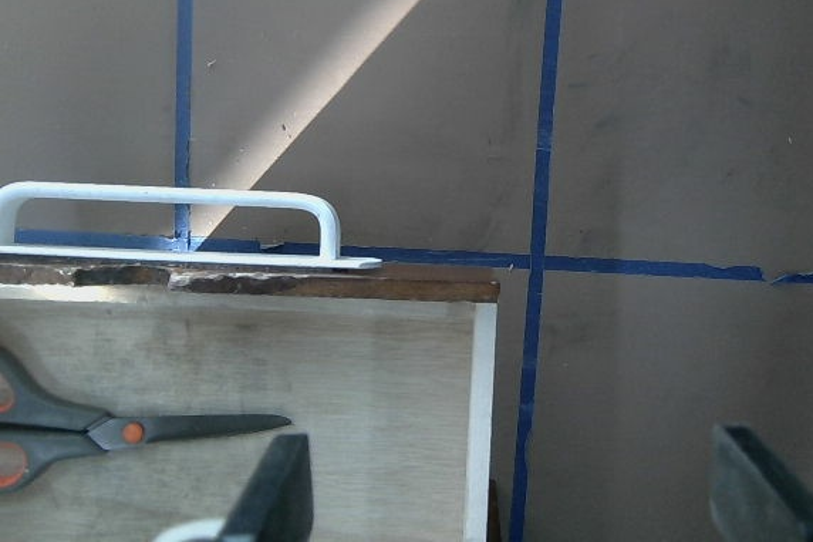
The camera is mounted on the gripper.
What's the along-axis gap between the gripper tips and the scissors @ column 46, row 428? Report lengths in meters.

~0.166 m

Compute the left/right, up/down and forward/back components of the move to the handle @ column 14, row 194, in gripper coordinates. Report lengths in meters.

left by 0.218 m / up by 0.047 m / forward by 0.147 m

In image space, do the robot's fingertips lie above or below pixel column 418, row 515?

above

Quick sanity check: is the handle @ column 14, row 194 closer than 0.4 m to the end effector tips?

yep

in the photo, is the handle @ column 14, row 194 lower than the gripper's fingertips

nope

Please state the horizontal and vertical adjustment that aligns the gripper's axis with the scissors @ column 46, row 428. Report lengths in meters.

left by 0.224 m / down by 0.076 m

